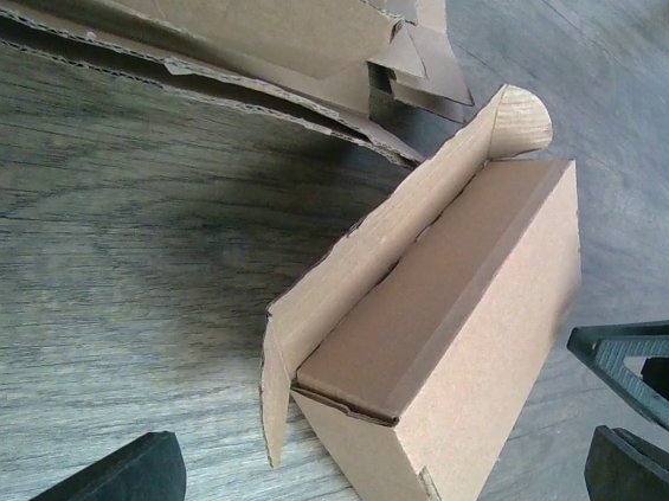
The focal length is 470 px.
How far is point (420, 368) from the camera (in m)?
0.165
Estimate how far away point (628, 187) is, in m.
0.493
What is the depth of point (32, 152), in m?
0.151
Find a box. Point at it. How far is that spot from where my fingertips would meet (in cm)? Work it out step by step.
Where the fingertips would meet: pixel (385, 457), depth ~ 9.5 cm
Box: pixel (407, 346), depth ~ 17.4 cm
Forward = object depth - fingertip depth = 17.4 - 9.5 = 7.9 cm
Right of the fingertips ~ 0.9 cm
Down from the fingertips ~ -1.3 cm
Distance = sqrt(forward**2 + right**2 + down**2) = sqrt(7.9**2 + 0.9**2 + (-1.3)**2) = 8.1 cm
